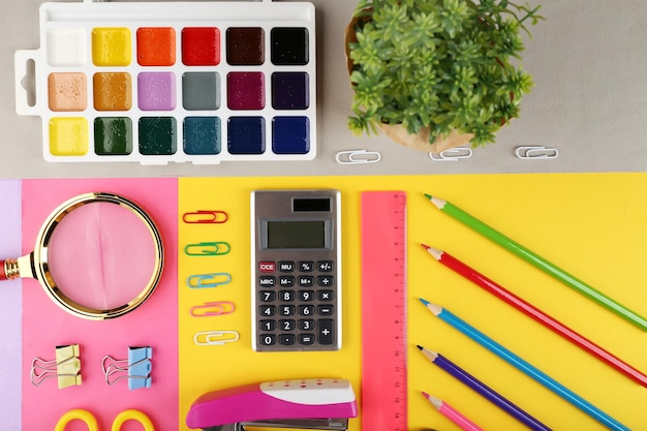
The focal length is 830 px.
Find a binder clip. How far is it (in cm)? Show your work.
Pixel: (58, 367)
Edge pixels: (29, 376), (80, 361)
Span in pixels = √((80 − 29)² + (376 − 361)²) = 53 px
Real span ≈ 3.6 cm
Distance from the camera = focal length × real span ÷ span in pixels = 830 × 3.6 ÷ 53 = 56.4 cm
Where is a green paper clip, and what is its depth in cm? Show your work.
Pixel: (208, 249)
Edge pixels: (184, 250), (230, 247)
Span in pixels = √((230 − 184)² + (250 − 247)²) = 46 px
Real span ≈ 3.2 cm
Distance from the camera = focal length × real span ÷ span in pixels = 830 × 3.2 ÷ 46 = 57.7 cm
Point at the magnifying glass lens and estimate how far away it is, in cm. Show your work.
Pixel: (101, 255)
Edge pixels: (48, 246), (155, 266)
Span in pixels = √((155 − 48)² + (266 − 246)²) = 109 px
Real span ≈ 7.3 cm
Distance from the camera = focal length × real span ÷ span in pixels = 830 × 7.3 ÷ 109 = 55.6 cm
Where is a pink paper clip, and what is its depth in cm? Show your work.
Pixel: (213, 309)
Edge pixels: (191, 311), (235, 306)
Span in pixels = √((235 − 191)² + (311 − 306)²) = 44 px
Real span ≈ 3.0 cm
Distance from the camera = focal length × real span ÷ span in pixels = 830 × 3.0 ÷ 44 = 56.6 cm
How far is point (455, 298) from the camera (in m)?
0.570
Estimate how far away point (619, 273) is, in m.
0.574
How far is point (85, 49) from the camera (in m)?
0.552
